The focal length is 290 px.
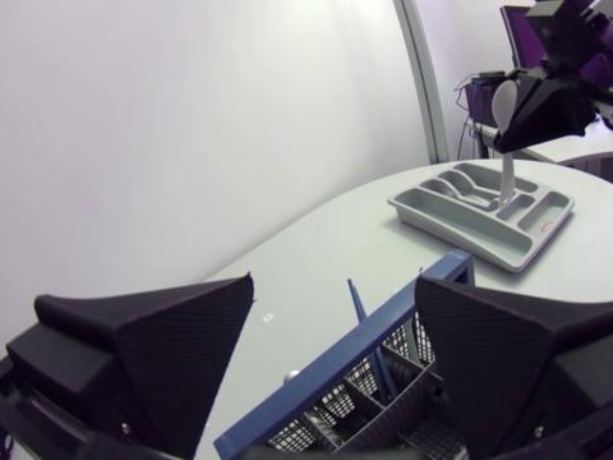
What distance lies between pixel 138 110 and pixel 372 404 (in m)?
0.685

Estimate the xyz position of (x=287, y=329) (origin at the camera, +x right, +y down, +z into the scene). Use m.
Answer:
(-0.034, 0.169, 0.475)

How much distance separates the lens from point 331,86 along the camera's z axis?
86.5 cm

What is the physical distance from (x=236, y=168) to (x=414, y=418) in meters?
0.671

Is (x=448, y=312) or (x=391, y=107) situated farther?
(x=391, y=107)

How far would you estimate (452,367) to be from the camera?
7.1 cm

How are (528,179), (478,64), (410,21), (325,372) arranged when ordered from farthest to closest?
(478,64)
(410,21)
(528,179)
(325,372)

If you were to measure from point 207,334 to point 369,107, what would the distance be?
106.8cm

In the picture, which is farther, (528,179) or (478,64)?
(478,64)

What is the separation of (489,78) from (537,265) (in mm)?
1064

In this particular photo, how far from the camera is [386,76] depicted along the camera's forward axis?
1.021 metres

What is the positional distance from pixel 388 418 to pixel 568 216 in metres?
0.567

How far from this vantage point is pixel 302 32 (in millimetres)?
754

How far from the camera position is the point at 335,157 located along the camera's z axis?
92.9 cm

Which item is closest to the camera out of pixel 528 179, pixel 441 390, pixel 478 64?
pixel 441 390

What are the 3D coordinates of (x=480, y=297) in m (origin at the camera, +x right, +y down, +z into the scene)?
(0.042, 0.017, 0.060)

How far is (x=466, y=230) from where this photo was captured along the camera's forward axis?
1.746 ft

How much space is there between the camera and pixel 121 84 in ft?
1.623

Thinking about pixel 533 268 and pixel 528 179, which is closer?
pixel 533 268

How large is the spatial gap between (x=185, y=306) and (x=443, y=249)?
536 millimetres

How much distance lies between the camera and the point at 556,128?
15.2cm

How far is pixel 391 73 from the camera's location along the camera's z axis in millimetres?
1038

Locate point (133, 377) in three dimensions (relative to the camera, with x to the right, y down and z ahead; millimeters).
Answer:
(-36, 31, 46)
